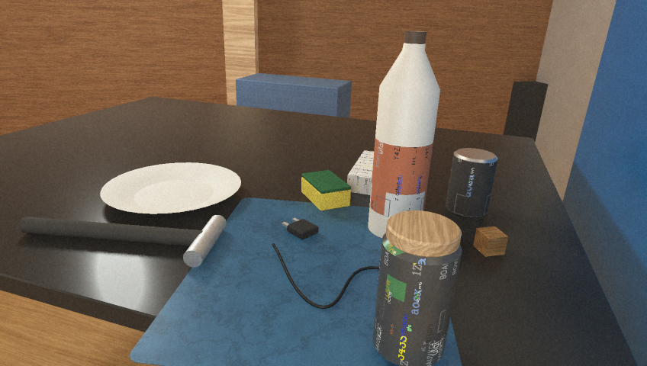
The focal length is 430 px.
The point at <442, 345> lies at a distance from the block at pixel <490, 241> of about 250 millimetres.
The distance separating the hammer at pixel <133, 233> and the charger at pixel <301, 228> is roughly 249 millimetres.
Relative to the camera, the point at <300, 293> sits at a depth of 541 millimetres.
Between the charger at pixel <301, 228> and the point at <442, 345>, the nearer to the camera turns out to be the point at <442, 345>.
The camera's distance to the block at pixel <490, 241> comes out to 636 millimetres.
